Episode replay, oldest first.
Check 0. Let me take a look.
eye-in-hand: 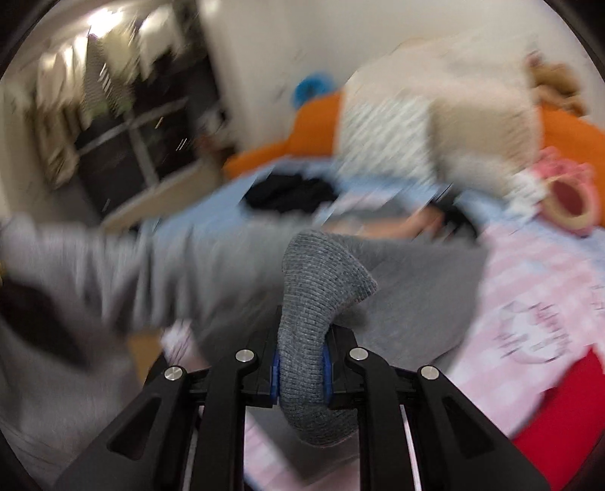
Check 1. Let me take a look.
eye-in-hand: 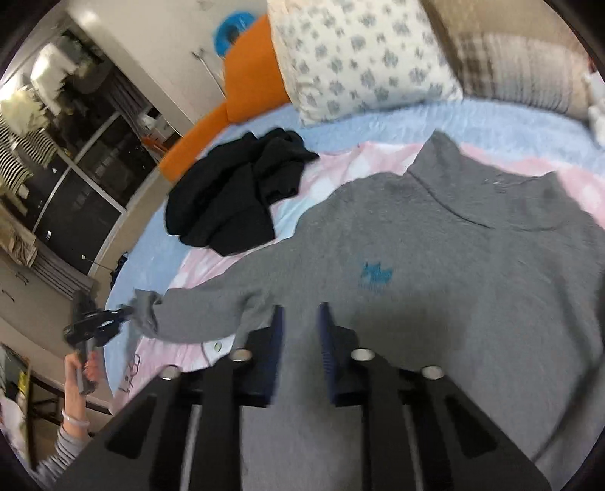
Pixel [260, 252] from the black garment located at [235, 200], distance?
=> They're about 12.7 centimetres apart.
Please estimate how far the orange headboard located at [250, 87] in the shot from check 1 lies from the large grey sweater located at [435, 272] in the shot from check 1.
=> About 90.9 centimetres, straight-line.
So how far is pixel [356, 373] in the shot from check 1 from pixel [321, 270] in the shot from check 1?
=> They're about 15.5 centimetres apart.
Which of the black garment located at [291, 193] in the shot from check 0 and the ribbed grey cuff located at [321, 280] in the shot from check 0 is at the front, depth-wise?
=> Pretty sure it's the ribbed grey cuff.
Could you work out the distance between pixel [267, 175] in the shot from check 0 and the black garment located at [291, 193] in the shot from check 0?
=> 14.5 centimetres
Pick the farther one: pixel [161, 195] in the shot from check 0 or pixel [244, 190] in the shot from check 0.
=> pixel [161, 195] in the shot from check 0
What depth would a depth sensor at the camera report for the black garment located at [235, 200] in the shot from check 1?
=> Maybe 37.7 centimetres.
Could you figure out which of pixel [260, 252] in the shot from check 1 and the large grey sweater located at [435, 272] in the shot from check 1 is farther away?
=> Pixel [260, 252] in the shot from check 1 is more distant.
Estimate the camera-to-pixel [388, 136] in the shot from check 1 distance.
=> That's 34.6 centimetres.
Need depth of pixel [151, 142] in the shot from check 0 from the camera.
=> Roughly 212.9 centimetres.
